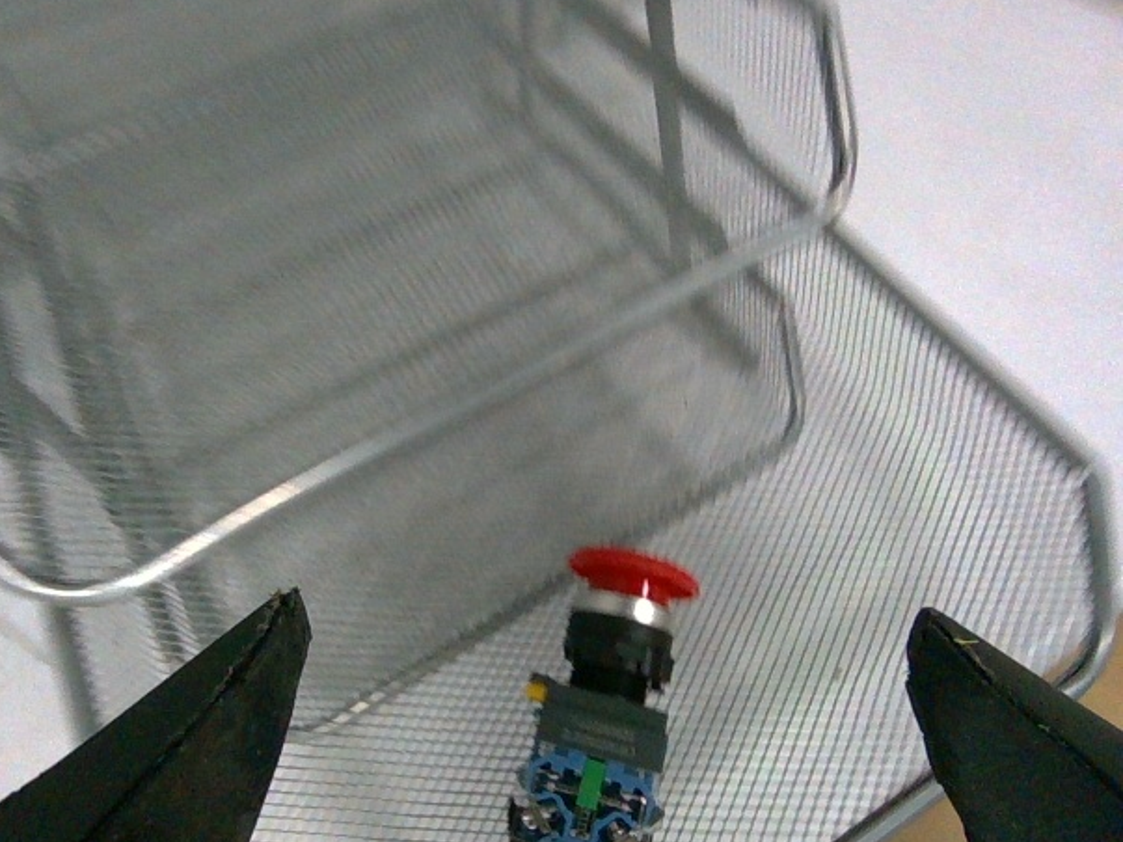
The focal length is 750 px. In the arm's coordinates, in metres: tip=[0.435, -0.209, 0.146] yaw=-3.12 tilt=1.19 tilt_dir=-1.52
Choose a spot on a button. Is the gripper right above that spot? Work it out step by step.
Button: pixel (611, 734)
Going straight down, the gripper lands at: (587, 807)
Offset right in the picture ≈ 0.007 m
Offset up in the picture ≈ 0.018 m
Picture right, in the arm's axes = (cos(yaw), sin(yaw)) = (cos(-3.12), sin(-3.12)) = (-1.000, -0.022)
Picture up, in the arm's axes = (-sin(yaw), cos(yaw)) = (0.022, -1.000)
Move = offset right · picture right + offset up · picture up = 0.007 · (-1.000, -0.022) + 0.018 · (0.022, -1.000) = (-0.007, -0.018) m
Goal = tip + move = (0.435, -0.209) + (-0.007, -0.018) = (0.428, -0.227) m
Length of the move = √((-0.007)² + (-0.018)²) = 0.019 m
Lined up (within 0.02 m)? 0.019 < 0.02, so yes
